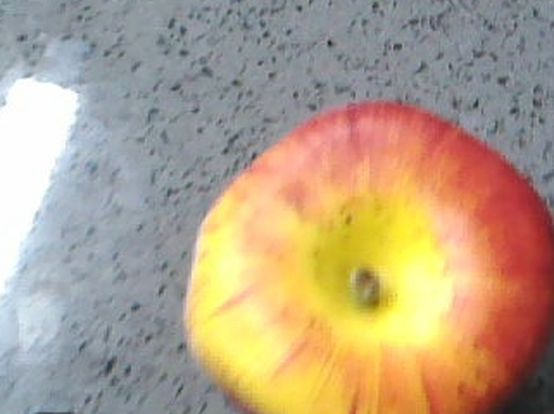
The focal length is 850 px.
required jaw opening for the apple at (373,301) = 6.9 centimetres.
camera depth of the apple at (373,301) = 15.4 centimetres.
